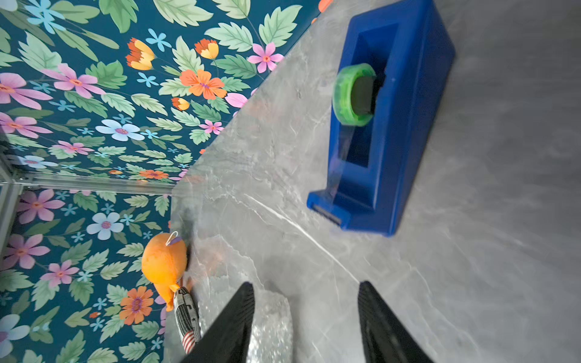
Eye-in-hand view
Looking at this photo, what's the depth of the blue tape dispenser at (393, 125)? No need to be exact.
132 millimetres
Could you tell me the side and height adjustment to line the gripper up with the blue tape dispenser at (393, 125)? No need to be exact.
Right 60 millimetres; up 57 millimetres
